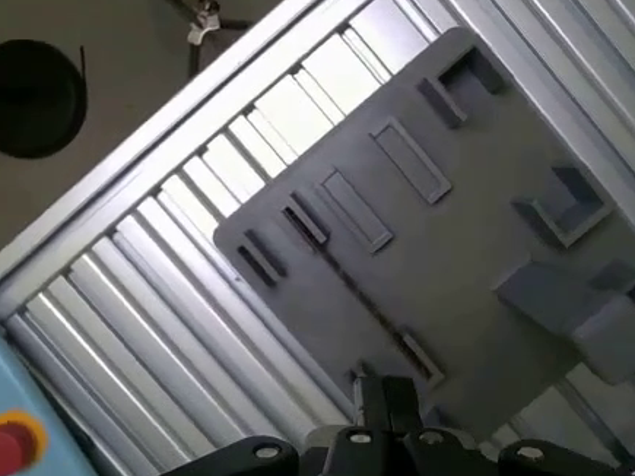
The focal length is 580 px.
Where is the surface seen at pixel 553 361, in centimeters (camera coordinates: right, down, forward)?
(15.3, 7.9, 36.8)

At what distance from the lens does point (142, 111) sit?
1.17 m

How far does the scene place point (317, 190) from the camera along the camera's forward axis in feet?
1.16

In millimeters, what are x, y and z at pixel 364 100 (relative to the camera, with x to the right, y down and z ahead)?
(29, -87, 360)

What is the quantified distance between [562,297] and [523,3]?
193 mm

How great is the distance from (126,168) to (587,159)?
0.29m

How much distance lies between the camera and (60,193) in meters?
1.19

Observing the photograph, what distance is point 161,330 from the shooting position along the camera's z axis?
1.251 ft

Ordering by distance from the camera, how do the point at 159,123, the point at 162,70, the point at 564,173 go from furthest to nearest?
1. the point at 162,70
2. the point at 159,123
3. the point at 564,173

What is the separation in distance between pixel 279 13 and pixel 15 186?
3.370 feet

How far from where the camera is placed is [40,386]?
387mm

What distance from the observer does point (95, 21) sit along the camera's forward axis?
3.773 ft

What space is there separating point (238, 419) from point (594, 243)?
0.26m

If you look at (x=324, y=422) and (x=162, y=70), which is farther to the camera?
(x=162, y=70)

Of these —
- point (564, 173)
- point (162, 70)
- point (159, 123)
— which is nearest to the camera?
point (564, 173)

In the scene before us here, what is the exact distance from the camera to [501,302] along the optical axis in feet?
1.19

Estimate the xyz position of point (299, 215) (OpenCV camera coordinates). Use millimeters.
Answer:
(-10, -13, 340)

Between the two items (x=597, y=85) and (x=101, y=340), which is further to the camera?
(x=101, y=340)

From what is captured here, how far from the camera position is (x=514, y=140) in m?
0.35

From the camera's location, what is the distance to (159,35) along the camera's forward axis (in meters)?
1.15

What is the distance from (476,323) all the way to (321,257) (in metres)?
0.11

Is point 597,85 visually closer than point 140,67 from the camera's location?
Yes

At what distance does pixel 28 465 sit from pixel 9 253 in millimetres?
131
